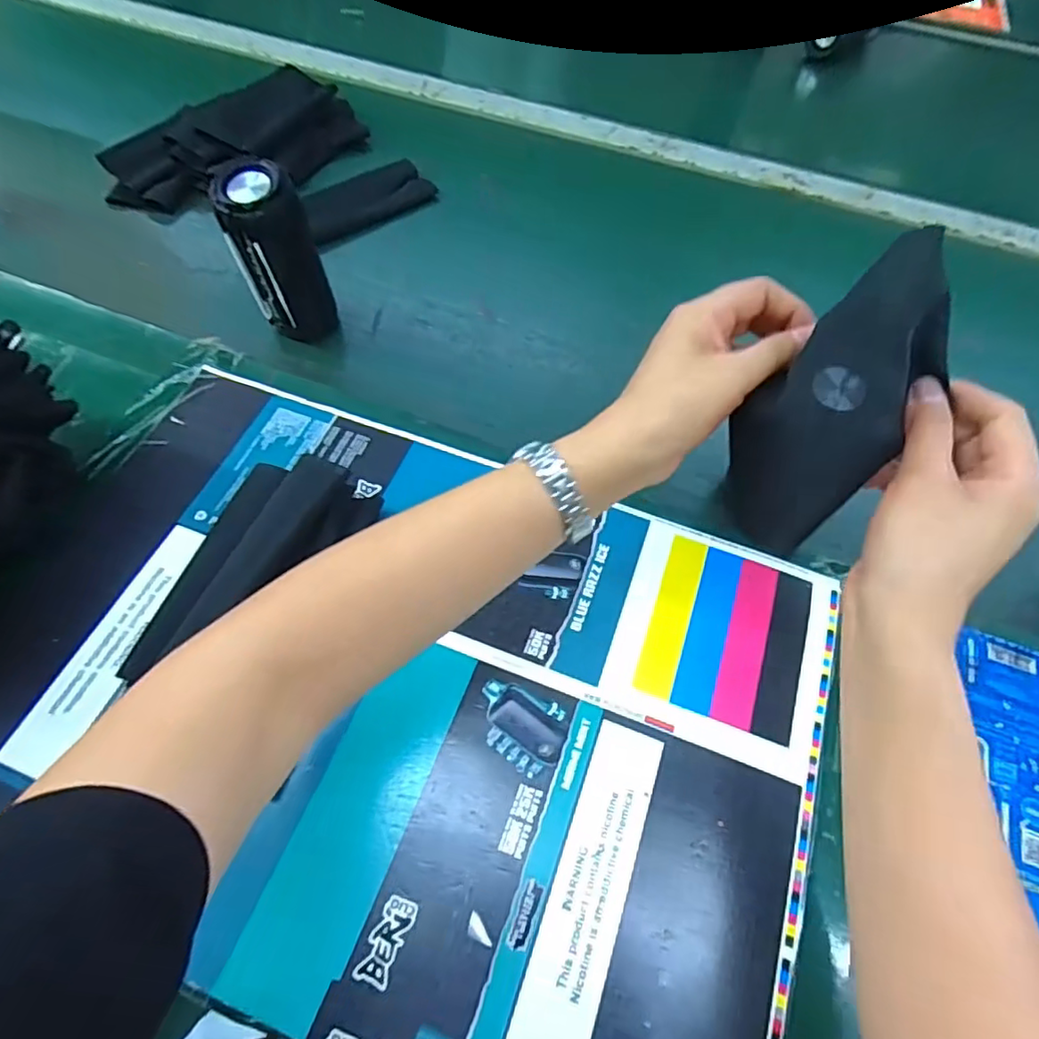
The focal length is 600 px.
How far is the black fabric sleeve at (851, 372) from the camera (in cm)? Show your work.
Edge pixels: (948, 281), (729, 517)
True size ≈ 16.7 cm
Size in the image = sqrt((948 - 729)^2 + (517 - 281)^2) = 322 px
Depth = focal length * true size / size in the image = 600 * 16.7 / 322 = 31.1 cm
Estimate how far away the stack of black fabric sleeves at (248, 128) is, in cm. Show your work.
Edge pixels: (107, 203), (349, 104)
True size ≈ 30.1 cm
Size in the image = sqrt((349 - 107)^2 + (203 - 104)^2) = 261 px
Depth = focal length * true size / size in the image = 600 * 30.1 / 261 = 69.2 cm
